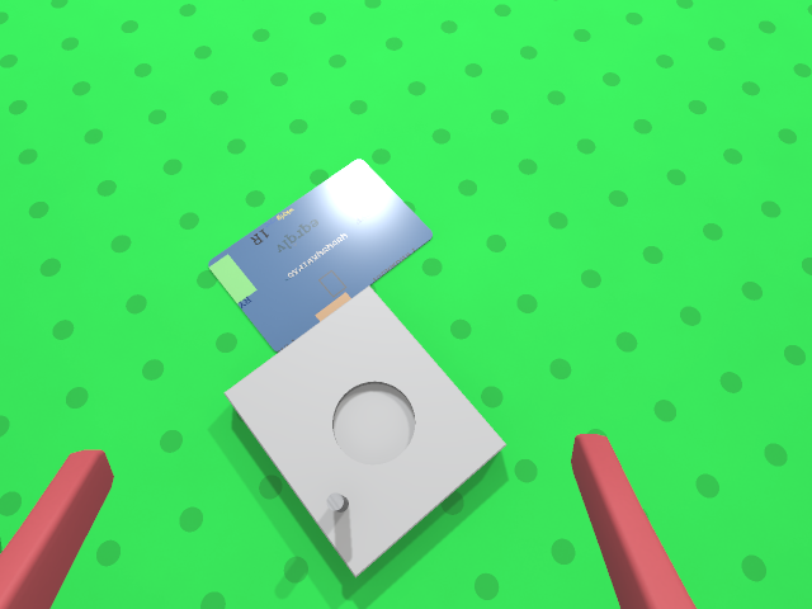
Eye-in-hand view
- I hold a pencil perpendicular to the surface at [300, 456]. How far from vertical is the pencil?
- 0 degrees.
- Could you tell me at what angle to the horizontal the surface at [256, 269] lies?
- 0 degrees.
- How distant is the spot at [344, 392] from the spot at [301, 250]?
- 7cm.
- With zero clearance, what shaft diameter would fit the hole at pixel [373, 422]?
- 3cm.
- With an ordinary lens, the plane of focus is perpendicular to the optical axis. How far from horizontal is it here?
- 21 degrees.
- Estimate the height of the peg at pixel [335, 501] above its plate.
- 2cm.
